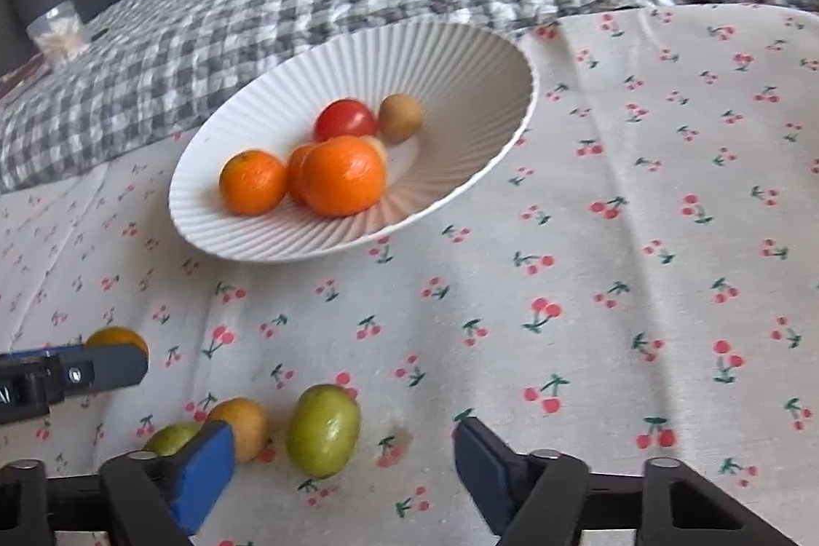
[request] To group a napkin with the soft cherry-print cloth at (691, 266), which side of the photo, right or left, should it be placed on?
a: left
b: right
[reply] b: right
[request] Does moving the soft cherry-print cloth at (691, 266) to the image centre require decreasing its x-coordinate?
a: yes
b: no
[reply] a: yes
